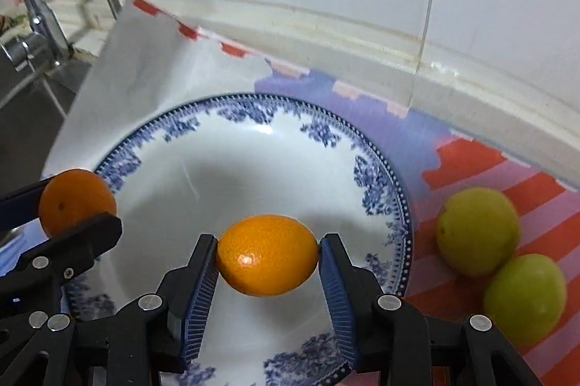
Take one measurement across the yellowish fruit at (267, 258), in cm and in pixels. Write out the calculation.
Physical size ≈ 3.0 cm
Edge pixels: (267, 214), (267, 296)
Apparent size = 296 − 214 = 82 px
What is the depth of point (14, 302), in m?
0.074
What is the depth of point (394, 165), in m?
0.203
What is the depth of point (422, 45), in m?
0.199
